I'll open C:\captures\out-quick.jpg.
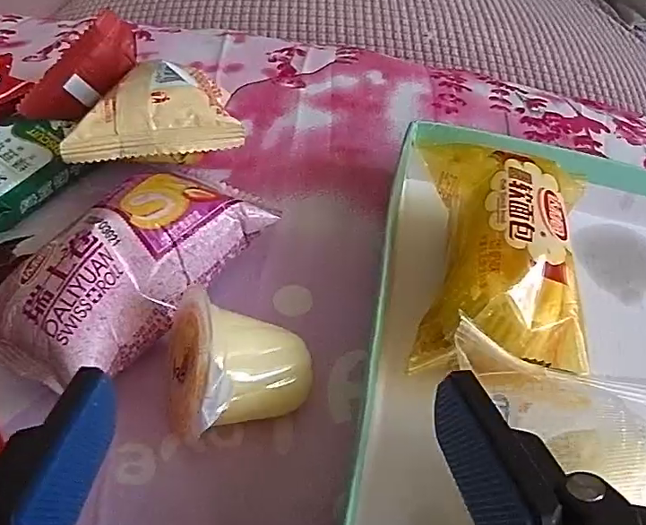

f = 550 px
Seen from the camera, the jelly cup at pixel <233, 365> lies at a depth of 14.7 centimeters.
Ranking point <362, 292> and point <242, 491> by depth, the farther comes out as point <362, 292>.
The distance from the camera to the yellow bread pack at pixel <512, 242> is 16.1 centimeters.
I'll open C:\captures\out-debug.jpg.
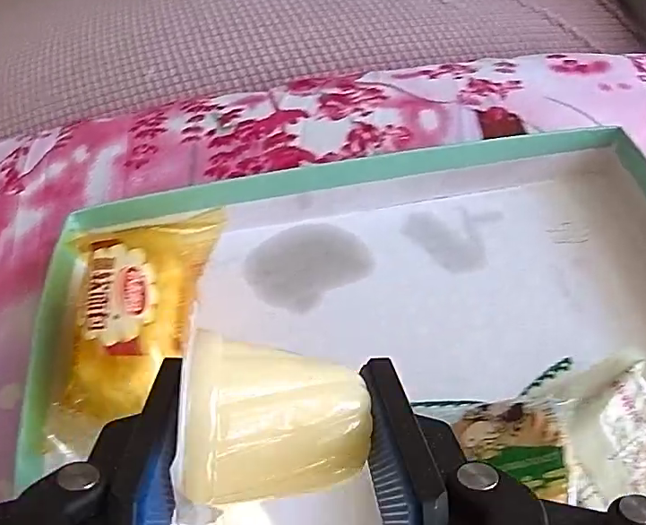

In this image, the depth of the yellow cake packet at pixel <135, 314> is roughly 19.1 centimeters.
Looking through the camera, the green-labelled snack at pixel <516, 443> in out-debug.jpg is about 16.5 centimeters away.
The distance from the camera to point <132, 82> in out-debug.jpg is 38.1 centimeters.
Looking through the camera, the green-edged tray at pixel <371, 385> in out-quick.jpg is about 14.8 centimeters away.
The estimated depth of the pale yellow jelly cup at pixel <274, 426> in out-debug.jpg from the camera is 9.5 centimeters.
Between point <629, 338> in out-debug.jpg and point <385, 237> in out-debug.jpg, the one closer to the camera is point <629, 338> in out-debug.jpg.
